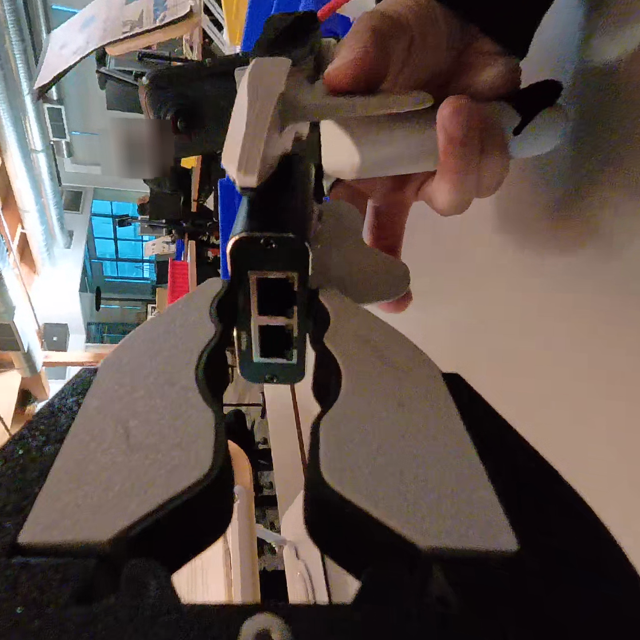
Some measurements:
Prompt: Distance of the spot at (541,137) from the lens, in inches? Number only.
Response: 8.0

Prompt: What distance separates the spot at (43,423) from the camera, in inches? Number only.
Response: 3.0

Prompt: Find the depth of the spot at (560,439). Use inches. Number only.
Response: 8.8

